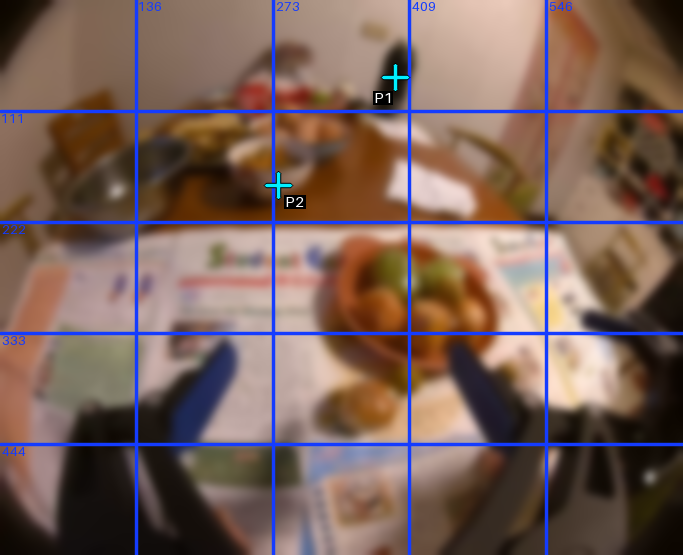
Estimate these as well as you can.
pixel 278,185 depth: 28.8 centimetres
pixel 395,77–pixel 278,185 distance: 67.3 centimetres
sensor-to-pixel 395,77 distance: 64.9 centimetres
